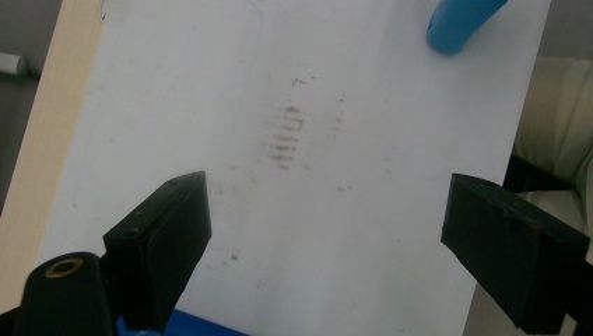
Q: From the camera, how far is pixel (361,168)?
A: It's about 33.7 centimetres away.
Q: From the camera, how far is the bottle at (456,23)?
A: It's about 27.9 centimetres away.
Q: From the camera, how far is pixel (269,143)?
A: It's about 35.2 centimetres away.
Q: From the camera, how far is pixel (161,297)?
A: It's about 6.9 centimetres away.
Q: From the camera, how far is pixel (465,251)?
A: It's about 8.5 centimetres away.
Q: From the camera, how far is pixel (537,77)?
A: It's about 44.3 centimetres away.
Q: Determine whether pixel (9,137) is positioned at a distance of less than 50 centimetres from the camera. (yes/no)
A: no
